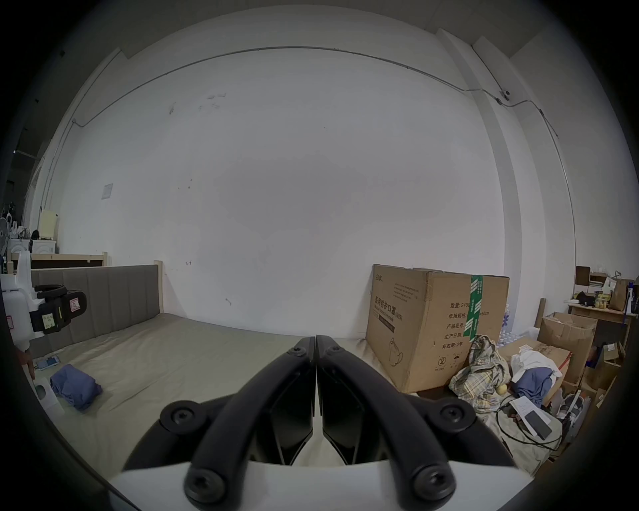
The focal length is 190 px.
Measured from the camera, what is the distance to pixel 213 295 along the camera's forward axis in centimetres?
113.5

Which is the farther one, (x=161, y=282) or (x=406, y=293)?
(x=161, y=282)

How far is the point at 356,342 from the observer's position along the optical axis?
1.10 metres

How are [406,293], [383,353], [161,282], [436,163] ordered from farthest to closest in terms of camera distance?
[436,163] → [161,282] → [383,353] → [406,293]

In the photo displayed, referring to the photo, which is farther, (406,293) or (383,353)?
(383,353)

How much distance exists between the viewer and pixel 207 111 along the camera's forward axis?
112.9 cm

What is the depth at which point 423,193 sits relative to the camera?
118.2cm

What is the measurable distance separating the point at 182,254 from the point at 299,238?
85.9 centimetres

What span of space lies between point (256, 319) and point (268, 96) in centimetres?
172.3

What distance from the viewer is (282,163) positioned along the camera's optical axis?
1154 millimetres

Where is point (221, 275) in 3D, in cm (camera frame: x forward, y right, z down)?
(113.8, -64.6, 12.7)

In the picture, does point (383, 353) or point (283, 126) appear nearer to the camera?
point (383, 353)

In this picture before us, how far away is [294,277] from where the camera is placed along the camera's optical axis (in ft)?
3.79

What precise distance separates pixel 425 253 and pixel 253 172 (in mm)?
1301

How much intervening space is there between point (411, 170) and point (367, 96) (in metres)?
0.76

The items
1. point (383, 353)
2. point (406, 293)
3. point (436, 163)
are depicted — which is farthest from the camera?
point (436, 163)

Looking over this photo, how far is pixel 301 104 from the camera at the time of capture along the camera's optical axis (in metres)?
1.16

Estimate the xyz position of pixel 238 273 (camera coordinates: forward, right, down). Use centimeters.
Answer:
(114.2, -52.5, 11.3)

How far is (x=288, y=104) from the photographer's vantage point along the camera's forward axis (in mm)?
1158

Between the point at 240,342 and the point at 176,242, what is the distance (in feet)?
2.81

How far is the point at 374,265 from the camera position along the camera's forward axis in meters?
1.18

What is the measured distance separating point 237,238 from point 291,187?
18.73 inches

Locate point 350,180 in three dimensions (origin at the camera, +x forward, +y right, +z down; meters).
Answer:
(1.169, 0.202, -0.499)
